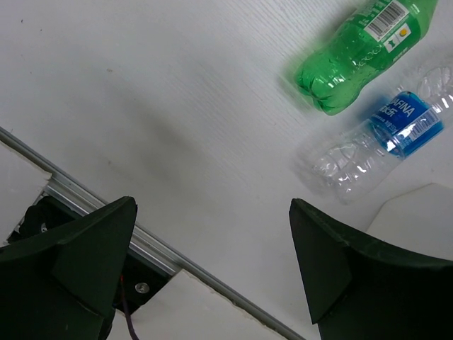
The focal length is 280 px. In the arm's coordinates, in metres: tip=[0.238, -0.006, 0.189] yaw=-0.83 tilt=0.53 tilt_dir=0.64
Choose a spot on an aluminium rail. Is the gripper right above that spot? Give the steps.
Aluminium rail: pixel (83, 197)
Spot straight below the gripper: (208, 131)
Gap right in the picture: about -0.158 m
Gap up in the picture: about -0.084 m
Picture right, in the arm's axes = (cos(yaw), sin(yaw)) = (cos(-0.83), sin(-0.83)) = (0.675, -0.738)
Picture up, in the arm's axes = (-sin(yaw), cos(yaw)) = (0.738, 0.675)
Move = gap right * picture right + gap up * picture up = -0.158 * (0.675, -0.738) + (-0.084) * (0.738, 0.675) = (-0.169, 0.060) m
New position = tip + move = (0.238, -0.006) + (-0.169, 0.060) = (0.069, 0.054) m
Length of the move = sqrt((-0.169)^2 + 0.060^2) = 0.179 m
Lined up (within 0.02 m)? 0.179 >= 0.02, so no
